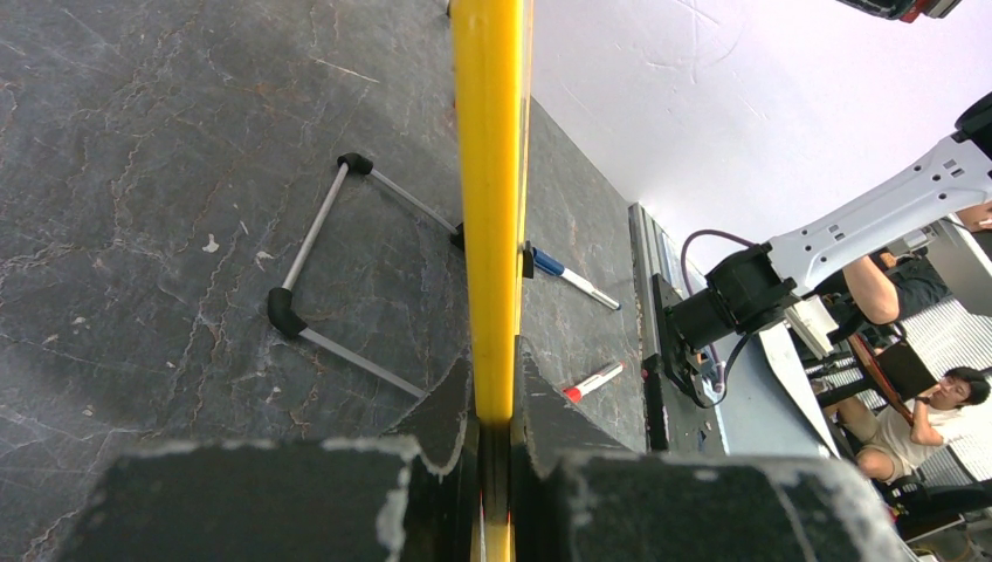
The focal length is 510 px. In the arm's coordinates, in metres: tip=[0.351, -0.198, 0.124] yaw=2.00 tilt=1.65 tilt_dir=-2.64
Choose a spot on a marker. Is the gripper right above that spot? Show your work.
Marker: at (600, 377)
Going straight down, the gripper lands at: (314, 478)
Gap right in the image ~ 0.225 m
Gap up in the image ~ 0.159 m
Image right, in the arm's axes = (cos(yaw), sin(yaw)) = (cos(2.00), sin(2.00)) = (-0.416, 0.909)
Image up, in the arm's axes = (-sin(yaw), cos(yaw)) = (-0.909, -0.416)
Move = gap right * image right + gap up * image up = 0.225 * (-0.416, 0.909) + 0.159 * (-0.909, -0.416) = (-0.238, 0.138) m
New position = tip + move = (0.351, -0.198) + (-0.238, 0.138) = (0.113, -0.060) m
Length of the move = sqrt((-0.238)**2 + 0.138**2) = 0.275 m
Lined up (within 0.02 m)? 0.275 >= 0.02, so no
